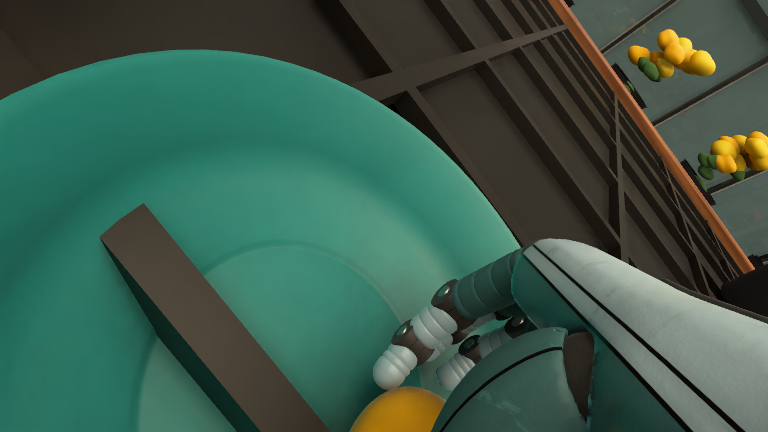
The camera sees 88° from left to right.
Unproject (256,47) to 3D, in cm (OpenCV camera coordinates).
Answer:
(-7.3, -9.6, 22.6)

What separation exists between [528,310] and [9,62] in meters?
0.161

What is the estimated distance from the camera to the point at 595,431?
0.063 metres

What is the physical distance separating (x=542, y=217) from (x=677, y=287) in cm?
33.7

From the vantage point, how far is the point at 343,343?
0.534 ft

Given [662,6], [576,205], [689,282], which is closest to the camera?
[576,205]

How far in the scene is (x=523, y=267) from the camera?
107 mm

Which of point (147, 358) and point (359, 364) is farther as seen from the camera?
point (359, 364)

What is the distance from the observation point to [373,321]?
0.587 feet

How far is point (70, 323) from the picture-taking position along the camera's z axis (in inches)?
3.92

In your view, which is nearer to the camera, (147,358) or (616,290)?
(616,290)

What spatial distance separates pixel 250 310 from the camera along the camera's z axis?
143mm

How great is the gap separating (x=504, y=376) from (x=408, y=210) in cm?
13.1

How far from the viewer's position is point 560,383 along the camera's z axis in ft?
0.226

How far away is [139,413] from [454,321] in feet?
0.322

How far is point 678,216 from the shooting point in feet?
3.304

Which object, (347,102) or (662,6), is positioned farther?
(662,6)

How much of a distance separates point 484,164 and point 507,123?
0.435ft

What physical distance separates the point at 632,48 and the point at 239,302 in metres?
2.257

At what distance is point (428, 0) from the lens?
459mm

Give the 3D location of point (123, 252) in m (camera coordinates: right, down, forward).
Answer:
(-0.074, 0.010, 0.112)

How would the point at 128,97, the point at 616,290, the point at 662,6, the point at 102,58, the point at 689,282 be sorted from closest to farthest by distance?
the point at 616,290, the point at 128,97, the point at 102,58, the point at 689,282, the point at 662,6

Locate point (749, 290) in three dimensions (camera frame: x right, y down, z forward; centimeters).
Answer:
(65.5, 13.4, 71.1)
